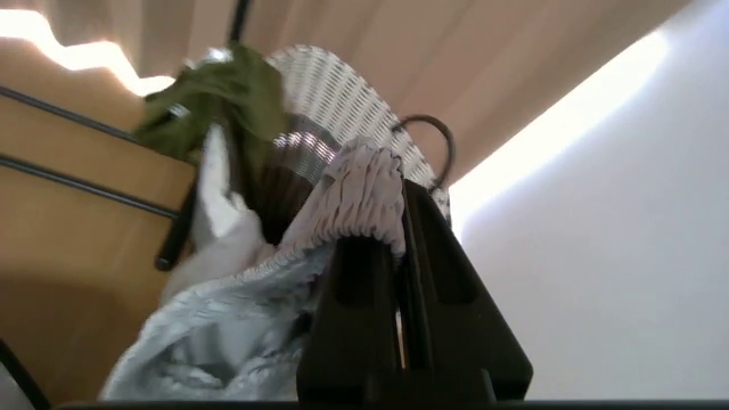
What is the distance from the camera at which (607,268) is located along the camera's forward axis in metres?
0.670

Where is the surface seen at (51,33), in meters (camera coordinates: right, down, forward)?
(-0.683, -0.378, 0.807)

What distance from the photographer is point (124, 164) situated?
774mm

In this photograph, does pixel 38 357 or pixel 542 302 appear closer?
pixel 38 357

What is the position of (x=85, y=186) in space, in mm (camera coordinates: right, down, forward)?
(-542, -38, 720)

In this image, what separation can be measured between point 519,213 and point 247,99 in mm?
686

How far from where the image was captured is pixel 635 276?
0.628 m

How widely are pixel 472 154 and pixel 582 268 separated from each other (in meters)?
0.429

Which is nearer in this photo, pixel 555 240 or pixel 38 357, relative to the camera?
pixel 38 357

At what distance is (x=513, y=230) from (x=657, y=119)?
1.160 ft

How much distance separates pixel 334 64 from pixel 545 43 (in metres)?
0.461

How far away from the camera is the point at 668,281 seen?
586 mm

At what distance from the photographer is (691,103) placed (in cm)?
62.4

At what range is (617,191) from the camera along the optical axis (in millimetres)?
692

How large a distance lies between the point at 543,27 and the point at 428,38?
0.235 m

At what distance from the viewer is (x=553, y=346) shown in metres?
0.721

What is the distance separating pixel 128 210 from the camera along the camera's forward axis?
0.742 m

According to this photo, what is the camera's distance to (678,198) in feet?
1.982

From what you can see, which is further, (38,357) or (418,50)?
(418,50)

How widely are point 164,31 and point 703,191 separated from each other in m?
1.080

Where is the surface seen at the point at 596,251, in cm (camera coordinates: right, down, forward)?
(44.2, 8.6, 69.7)
